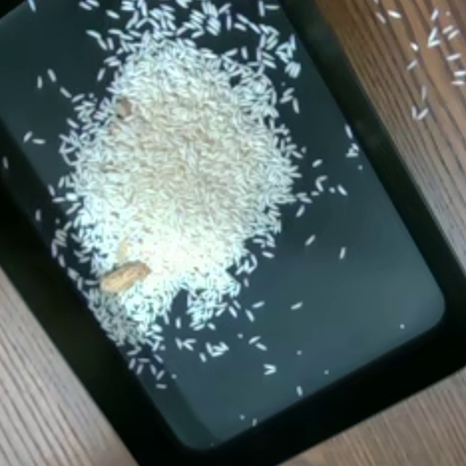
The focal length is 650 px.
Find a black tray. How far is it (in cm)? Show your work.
Location: (387, 343)
Opposite edges: (10, 278), (357, 86)
Span in the image = sqrt((357 - 10)^2 + (278 - 86)^2) = 397 px
Actual span ≈ 20.7 cm
Distance from the camera = focal length * actual span / span in the image = 650 * 20.7 / 397 = 33.9 cm
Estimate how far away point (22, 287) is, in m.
0.350
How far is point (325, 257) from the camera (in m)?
0.338
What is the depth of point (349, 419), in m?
0.355
